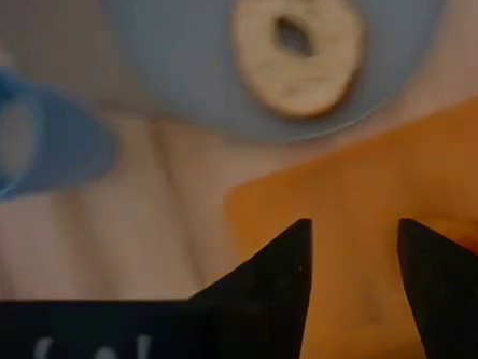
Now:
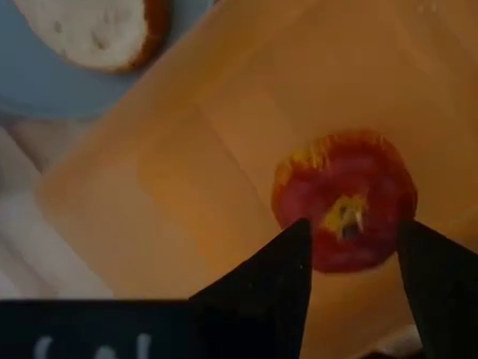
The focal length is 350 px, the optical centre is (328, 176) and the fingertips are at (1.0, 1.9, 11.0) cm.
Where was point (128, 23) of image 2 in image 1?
[322, 85]
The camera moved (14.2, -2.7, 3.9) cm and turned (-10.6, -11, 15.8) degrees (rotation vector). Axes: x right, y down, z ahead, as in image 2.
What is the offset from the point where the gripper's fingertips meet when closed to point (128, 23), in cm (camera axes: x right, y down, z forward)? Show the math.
Match in image 1: (322, 85)
Lens distortion: small
Corrected for the turn = (322, 85) rotated by (10.6, 11, -15.8) degrees = (355, 7)
Disparity in x = 355 - 128 = 227 px
Pixels from centre = 355 - 328 = 27 px
Depth = (focal length * move right - pixels from centre * move ahead) / disparity = (350 * 14.2 - 27 * 3.9) / 227 = (4970 - 105.3) / 227 = 4864.7 / 227 = 21.4 cm
Right of the camera: about -12.4 cm
Down from the camera: about -9.5 cm
From the fingertips = (right, down, depth) - fingertips = (-12.4, -9.5, 21.4) - (1.0, 1.9, 11.0) = (-13.4, -11.4, 10.4) cm
Between the fingers? no
